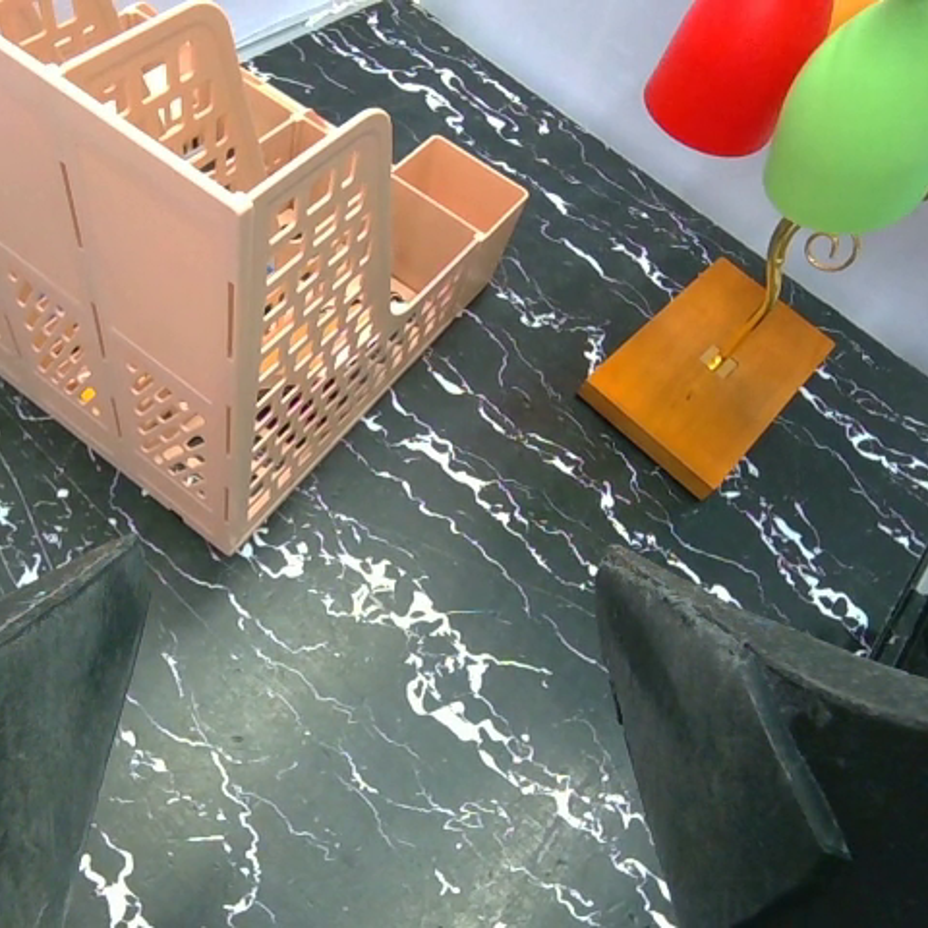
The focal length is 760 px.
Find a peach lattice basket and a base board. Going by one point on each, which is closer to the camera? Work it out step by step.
Peach lattice basket: pixel (203, 269), depth ~ 25.8 cm
Base board: pixel (693, 416), depth ~ 55.1 cm
Compare the depths: 25.8 < 55.1
Closer: peach lattice basket
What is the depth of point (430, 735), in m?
0.428
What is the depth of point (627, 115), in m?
0.734
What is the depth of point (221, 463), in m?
0.365
